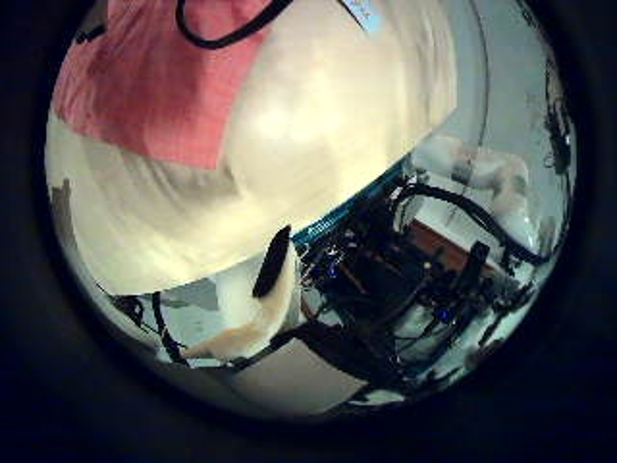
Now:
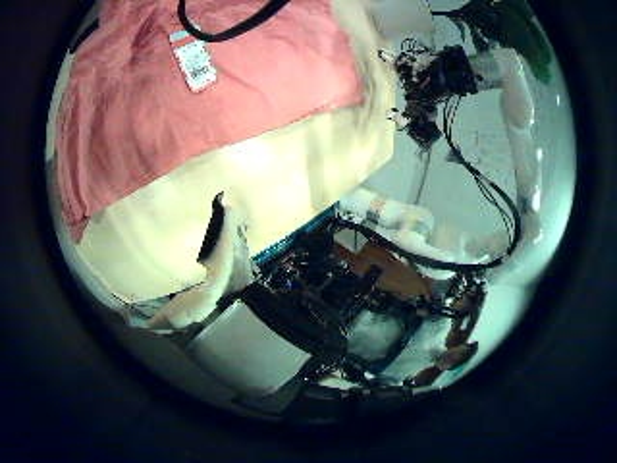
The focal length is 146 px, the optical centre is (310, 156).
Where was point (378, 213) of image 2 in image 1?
[469, 166]
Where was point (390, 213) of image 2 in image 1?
[484, 167]
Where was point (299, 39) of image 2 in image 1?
out of view
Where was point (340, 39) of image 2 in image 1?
out of view
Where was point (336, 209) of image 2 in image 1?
[404, 168]
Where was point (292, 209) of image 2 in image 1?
[362, 142]
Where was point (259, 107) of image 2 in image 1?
out of view
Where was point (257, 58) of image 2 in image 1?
out of view
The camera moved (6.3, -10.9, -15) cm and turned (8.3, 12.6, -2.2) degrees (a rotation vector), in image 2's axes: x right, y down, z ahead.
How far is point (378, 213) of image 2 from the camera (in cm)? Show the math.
Same point in image 1: (469, 166)
Lens distortion: too large to triangulate
Depth by eye: about 40.5 cm
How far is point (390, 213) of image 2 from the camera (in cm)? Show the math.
Same point in image 1: (484, 167)
Lens distortion: too large to triangulate
Depth by eye: about 38.5 cm
